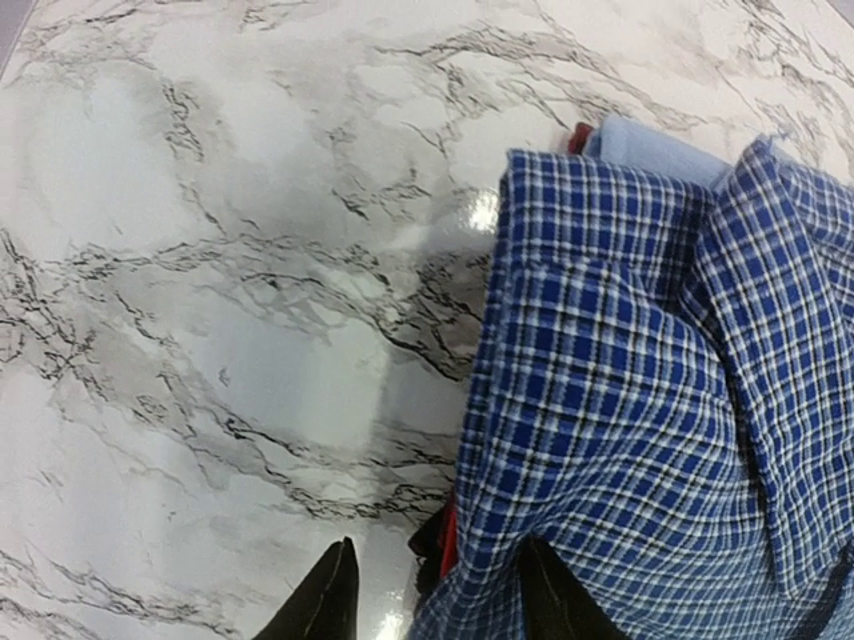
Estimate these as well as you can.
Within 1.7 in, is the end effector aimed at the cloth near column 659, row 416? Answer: No.
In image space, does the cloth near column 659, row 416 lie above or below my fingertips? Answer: Above.
